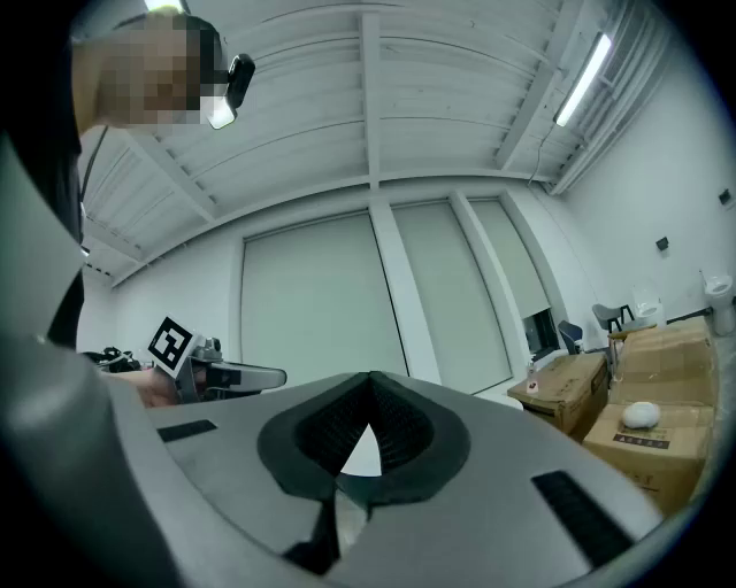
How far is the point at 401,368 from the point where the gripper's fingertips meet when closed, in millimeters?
1532

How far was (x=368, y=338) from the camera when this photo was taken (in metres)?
1.551

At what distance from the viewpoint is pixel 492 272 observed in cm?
153.8

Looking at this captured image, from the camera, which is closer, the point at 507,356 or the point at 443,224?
the point at 507,356

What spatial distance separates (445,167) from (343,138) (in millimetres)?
1184

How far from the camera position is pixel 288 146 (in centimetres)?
130.5

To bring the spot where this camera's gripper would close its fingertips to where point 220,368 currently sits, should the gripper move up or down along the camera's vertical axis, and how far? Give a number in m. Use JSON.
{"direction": "down", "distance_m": 0.054}

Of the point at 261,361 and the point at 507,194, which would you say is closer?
the point at 261,361

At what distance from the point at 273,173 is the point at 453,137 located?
79.88 inches

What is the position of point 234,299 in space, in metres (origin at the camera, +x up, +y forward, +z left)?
(-0.102, 1.591, 1.446)

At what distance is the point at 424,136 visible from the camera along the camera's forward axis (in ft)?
4.693

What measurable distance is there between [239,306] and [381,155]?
227.4 cm

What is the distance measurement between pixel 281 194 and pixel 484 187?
252.4 cm

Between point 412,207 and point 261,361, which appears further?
point 412,207

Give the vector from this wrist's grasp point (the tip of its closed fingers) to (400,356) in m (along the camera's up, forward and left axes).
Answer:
(-0.552, 1.385, -0.298)

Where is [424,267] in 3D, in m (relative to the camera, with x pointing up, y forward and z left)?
(0.237, 1.748, -0.588)

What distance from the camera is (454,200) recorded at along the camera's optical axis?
1.867 metres

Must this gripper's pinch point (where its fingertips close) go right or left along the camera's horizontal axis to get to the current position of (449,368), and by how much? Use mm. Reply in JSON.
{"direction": "right", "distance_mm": 754}

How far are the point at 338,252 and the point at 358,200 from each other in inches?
25.03

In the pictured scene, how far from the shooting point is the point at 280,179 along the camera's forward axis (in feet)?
5.304

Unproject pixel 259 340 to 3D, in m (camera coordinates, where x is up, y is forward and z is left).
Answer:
(-0.521, 1.563, 1.115)

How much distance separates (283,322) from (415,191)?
205.1 cm

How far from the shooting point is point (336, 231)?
1913mm

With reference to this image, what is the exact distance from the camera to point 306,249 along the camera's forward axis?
1854 mm

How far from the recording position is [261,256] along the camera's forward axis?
1856mm
